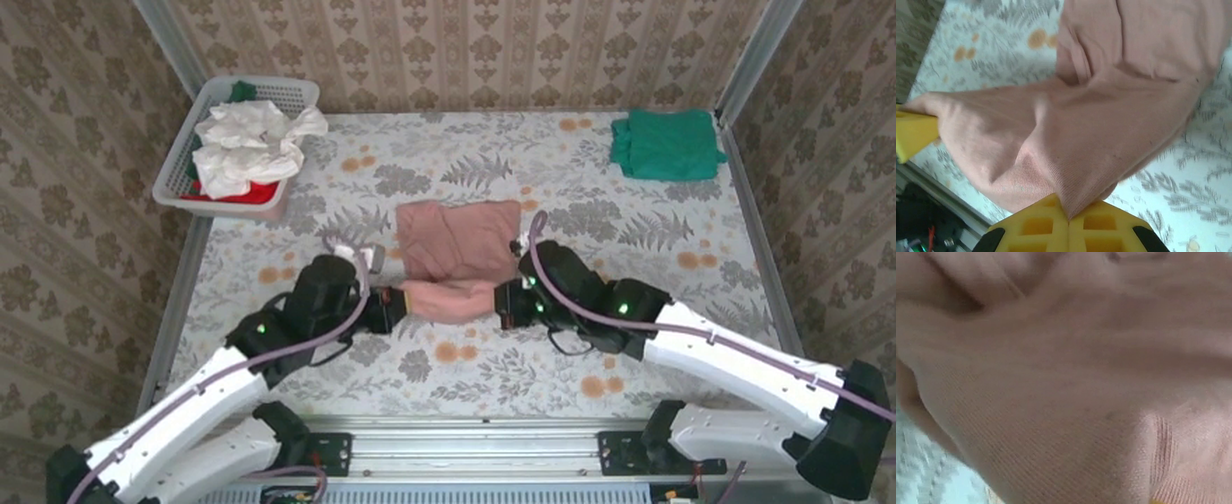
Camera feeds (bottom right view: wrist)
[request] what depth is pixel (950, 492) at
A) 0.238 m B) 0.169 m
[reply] A
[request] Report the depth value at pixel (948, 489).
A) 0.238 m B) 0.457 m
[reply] A
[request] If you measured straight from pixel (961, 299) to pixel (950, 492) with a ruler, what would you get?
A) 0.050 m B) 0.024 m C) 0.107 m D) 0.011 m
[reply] C
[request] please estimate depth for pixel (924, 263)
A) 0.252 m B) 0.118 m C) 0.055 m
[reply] A
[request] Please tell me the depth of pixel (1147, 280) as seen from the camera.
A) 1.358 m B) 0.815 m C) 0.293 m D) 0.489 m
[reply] C
